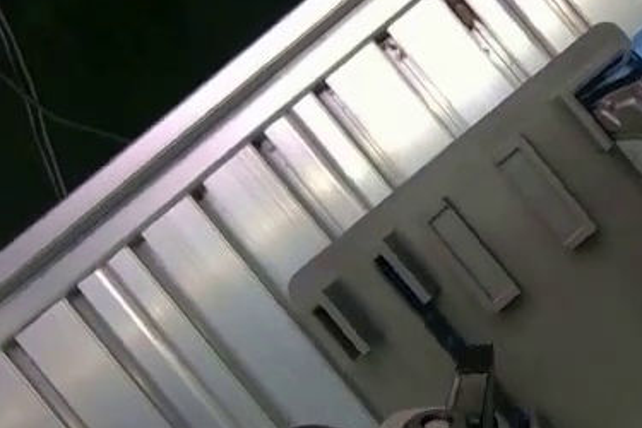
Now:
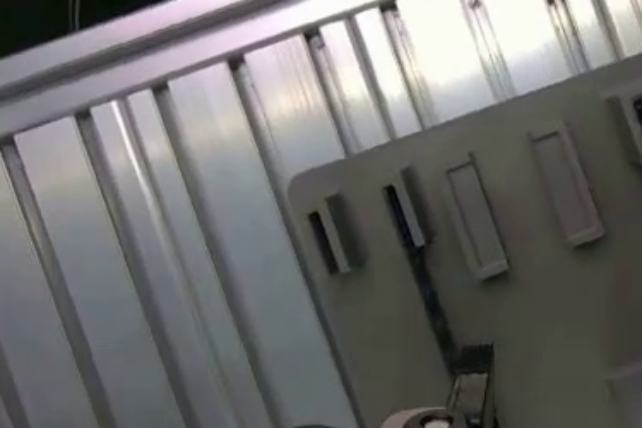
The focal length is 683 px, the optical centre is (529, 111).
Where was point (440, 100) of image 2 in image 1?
[401, 157]
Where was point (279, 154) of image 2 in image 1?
[271, 265]
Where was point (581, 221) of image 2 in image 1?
[570, 223]
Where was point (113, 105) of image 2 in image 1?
[98, 275]
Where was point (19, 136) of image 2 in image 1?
[21, 336]
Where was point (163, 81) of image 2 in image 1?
[136, 235]
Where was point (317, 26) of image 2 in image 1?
[262, 130]
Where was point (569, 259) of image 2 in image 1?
[574, 262]
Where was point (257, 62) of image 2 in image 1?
[218, 184]
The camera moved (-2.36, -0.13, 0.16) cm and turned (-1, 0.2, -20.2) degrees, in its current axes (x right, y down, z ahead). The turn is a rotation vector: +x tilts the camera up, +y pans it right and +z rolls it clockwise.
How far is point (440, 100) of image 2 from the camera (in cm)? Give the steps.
In image 1: (401, 157)
Lens distortion: small
Without the rotation = (401, 157) rotated by (1, -0.2, 20.2) degrees = (393, 98)
Disparity in x = 393 - 440 = -47 px
Pixels from centre = 393 - 529 = -136 px
Depth = (focal length * move right - pixels from centre * move ahead) / disparity = (683 * (-2.36) - (-136) * 0.16) / (-47) = (-1611.88 - (-21.76)) / (-47) = -1590.12 / (-47) = 33.8 cm
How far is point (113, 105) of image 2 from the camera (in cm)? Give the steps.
In image 1: (98, 275)
Lens distortion: too large to triangulate
Estimated depth ~ 33.1 cm
